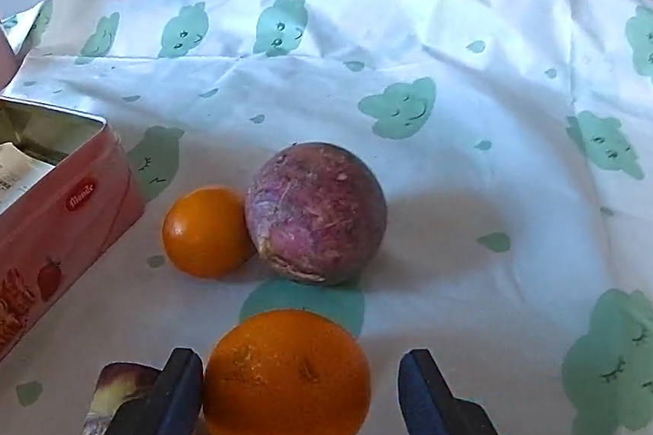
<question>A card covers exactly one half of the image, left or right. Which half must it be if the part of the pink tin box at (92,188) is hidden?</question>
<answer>left</answer>
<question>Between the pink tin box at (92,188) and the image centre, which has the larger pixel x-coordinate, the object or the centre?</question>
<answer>the centre</answer>
